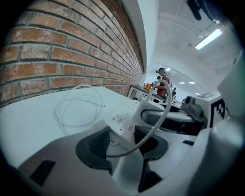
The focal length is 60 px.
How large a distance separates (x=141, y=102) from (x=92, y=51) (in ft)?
1.20

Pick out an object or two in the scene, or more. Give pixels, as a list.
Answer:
- white power strip [123,118]

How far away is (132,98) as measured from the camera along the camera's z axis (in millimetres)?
2433

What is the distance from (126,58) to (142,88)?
85.9cm

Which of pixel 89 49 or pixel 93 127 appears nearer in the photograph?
pixel 93 127

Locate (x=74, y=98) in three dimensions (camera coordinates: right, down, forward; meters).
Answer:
(-0.194, 0.003, 0.191)

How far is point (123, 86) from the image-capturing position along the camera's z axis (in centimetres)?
93.4

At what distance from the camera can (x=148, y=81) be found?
3.74 metres

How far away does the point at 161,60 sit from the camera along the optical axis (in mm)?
2156

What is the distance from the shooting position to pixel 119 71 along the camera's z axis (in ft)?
2.02

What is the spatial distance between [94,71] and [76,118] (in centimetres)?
31.5

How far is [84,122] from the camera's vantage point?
0.12 m

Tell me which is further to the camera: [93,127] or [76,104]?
[76,104]

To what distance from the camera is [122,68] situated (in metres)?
0.64

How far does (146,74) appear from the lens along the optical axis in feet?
8.22

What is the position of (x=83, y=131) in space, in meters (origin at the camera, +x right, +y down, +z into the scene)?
(-0.087, 0.075, 0.104)

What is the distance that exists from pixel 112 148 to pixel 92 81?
38.2cm

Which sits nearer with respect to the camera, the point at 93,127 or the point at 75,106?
the point at 93,127
